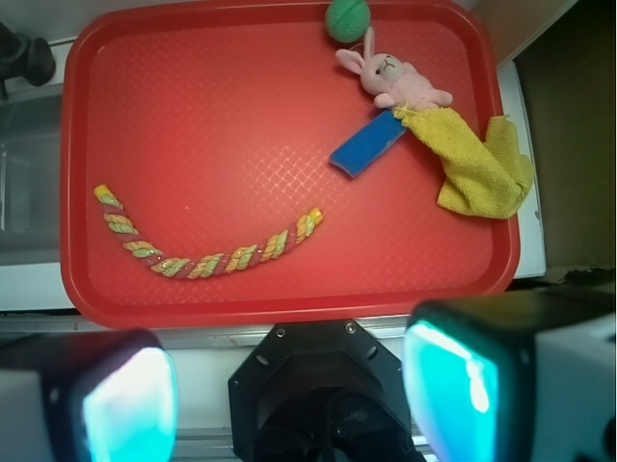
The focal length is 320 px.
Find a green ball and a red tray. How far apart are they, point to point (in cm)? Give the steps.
Green ball: at (347, 18), depth: about 27.4 cm
Red tray: at (289, 302), depth: about 28.2 cm
Difference across the image: about 25.9 cm
Depth difference = 28.2 - 27.4 = 0.8 cm
Distance = sqrt(difference across the image^2 + depth difference^2) = sqrt(25.9^2 + 0.8^2) = 25.9 cm
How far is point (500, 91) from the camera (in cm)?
30.3
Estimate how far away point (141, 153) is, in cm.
29.2
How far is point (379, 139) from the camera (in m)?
0.279
